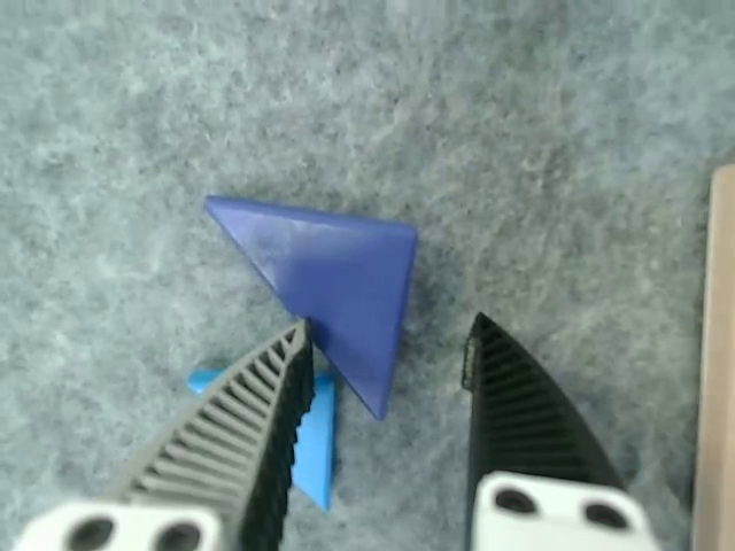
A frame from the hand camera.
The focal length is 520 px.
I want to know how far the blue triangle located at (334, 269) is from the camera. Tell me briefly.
Approximately 106 millimeters.
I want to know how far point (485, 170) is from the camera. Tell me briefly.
Approximately 111 millimeters.
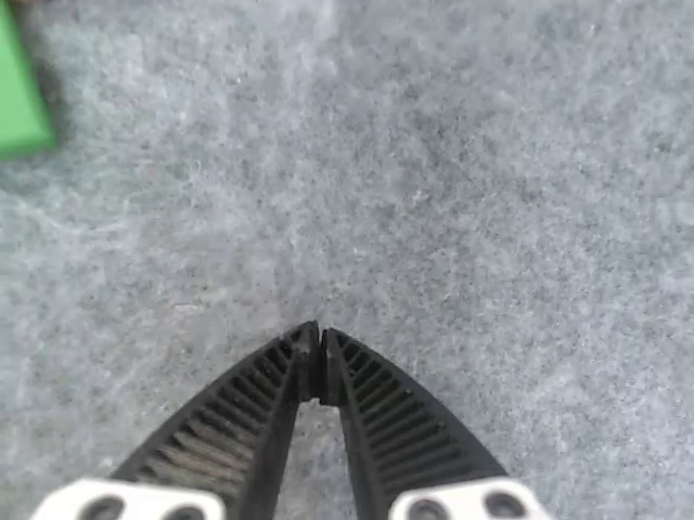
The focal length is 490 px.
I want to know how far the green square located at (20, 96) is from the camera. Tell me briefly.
Approximately 109 millimeters.
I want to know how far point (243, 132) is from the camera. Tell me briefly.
Approximately 129 millimeters.
